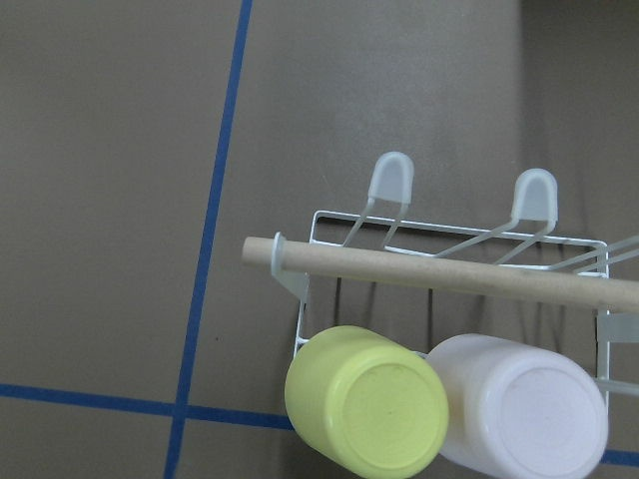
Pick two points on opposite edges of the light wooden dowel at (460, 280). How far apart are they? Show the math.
Actual size ~ 1.3 cm
Endpoints: (459, 292), (463, 261)
Size in pixels = sqrt((463 - 459)**2 + (292 - 261)**2) = 31 px
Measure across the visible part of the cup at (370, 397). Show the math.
Actual size ~ 5.7 cm
Endpoints: (334, 460), (399, 347)
Size in pixels = sqrt((399 - 334)**2 + (460 - 347)**2) = 130 px
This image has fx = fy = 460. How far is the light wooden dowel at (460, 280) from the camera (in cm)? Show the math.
Depth = focal length * actual size / size in pixels = 460 * 1.3 / 31 = 19.3 cm
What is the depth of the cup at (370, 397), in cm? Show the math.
Depth = focal length * actual size / size in pixels = 460 * 5.7 / 130 = 20.2 cm
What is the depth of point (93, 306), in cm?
38.1
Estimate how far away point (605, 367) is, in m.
0.345
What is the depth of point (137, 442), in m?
0.354
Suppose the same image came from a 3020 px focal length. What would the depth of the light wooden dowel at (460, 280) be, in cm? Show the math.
Depth = focal length * actual size / size in pixels = 3020 * 1.3 / 31 = 126.6 cm
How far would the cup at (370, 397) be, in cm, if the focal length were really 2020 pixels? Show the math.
Depth = focal length * actual size / size in pixels = 2020 * 5.7 / 130 = 88.6 cm
